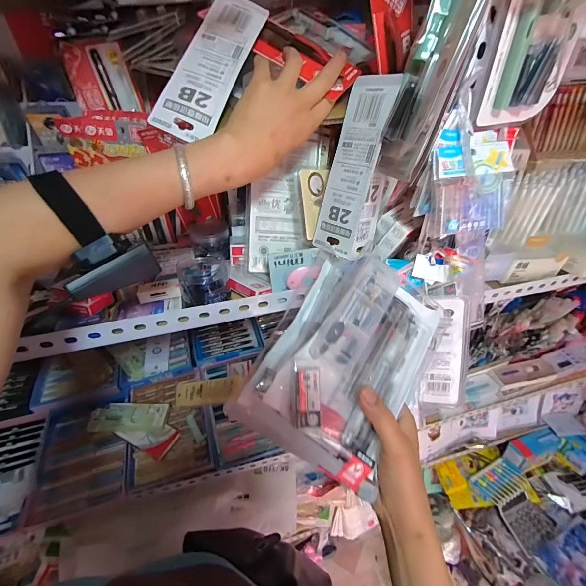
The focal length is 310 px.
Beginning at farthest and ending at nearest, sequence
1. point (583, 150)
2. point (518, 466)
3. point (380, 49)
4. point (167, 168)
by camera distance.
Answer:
1. point (518, 466)
2. point (583, 150)
3. point (380, 49)
4. point (167, 168)

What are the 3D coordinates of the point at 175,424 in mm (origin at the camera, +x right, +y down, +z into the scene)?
(-262, 295, 689)

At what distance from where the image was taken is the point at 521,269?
0.53m

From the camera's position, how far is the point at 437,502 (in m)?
1.11

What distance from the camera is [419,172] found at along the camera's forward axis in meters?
0.33

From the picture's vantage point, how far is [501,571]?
89.2 cm

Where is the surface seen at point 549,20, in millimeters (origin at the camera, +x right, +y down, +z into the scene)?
(230, -244, 276)

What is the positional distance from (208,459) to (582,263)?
30.99 inches

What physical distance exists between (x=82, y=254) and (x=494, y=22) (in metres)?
0.40

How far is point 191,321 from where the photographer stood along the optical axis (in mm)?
388

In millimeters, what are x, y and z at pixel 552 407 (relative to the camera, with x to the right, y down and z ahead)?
(903, 399, 1071)

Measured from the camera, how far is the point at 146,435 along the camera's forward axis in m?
0.64

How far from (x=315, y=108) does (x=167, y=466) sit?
0.69m

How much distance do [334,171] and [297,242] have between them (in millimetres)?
111

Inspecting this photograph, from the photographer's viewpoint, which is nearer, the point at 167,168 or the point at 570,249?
the point at 167,168

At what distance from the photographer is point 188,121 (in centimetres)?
30.3

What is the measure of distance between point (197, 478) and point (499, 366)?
825 millimetres

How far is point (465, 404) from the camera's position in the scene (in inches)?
32.56

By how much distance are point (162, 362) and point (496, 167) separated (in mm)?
734

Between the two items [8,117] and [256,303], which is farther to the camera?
[8,117]

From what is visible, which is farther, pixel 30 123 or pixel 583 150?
pixel 583 150

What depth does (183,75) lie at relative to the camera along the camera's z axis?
0.31 meters

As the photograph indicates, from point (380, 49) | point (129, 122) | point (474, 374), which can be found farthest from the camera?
point (474, 374)
